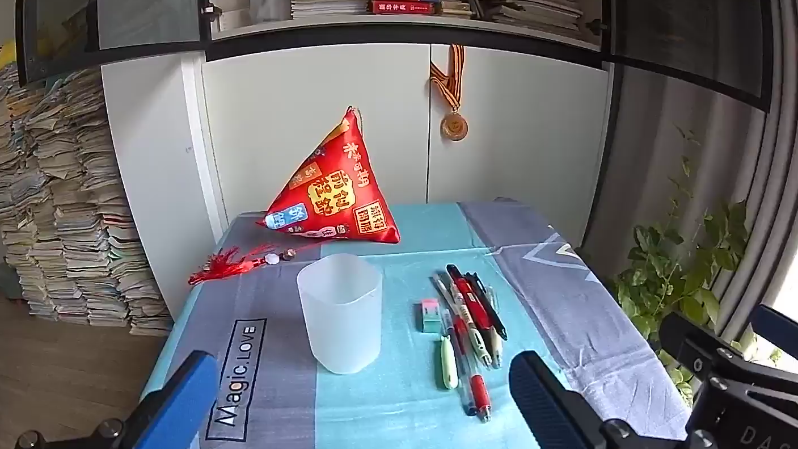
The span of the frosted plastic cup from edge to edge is 2.7 inches.
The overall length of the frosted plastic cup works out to 4.6 inches.
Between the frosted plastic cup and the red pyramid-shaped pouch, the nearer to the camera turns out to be the frosted plastic cup.
